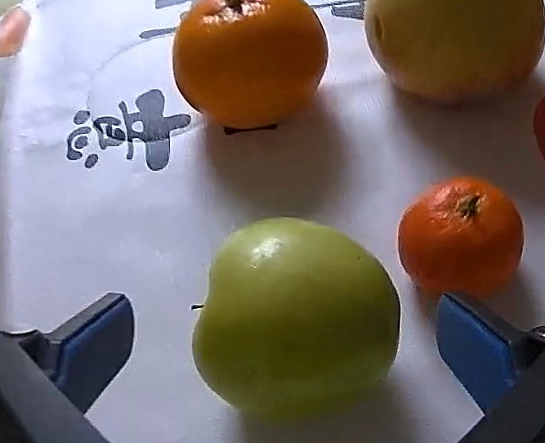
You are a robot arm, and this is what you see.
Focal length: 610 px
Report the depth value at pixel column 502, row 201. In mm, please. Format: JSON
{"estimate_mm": 179}
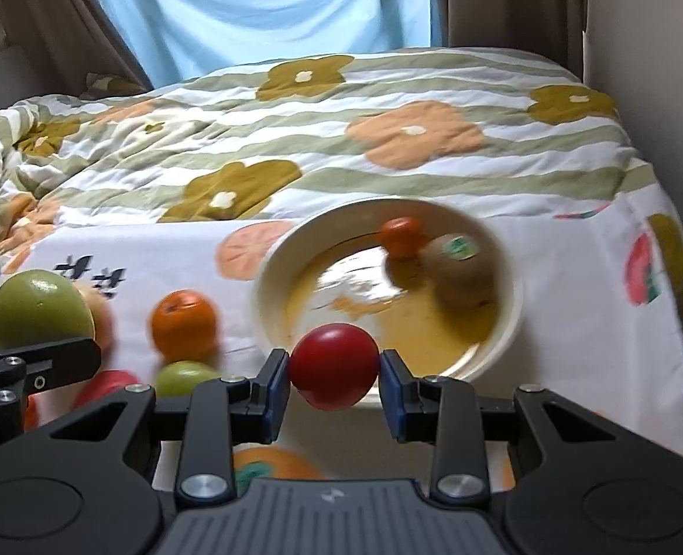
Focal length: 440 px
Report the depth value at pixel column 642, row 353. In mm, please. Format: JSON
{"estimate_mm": 254}
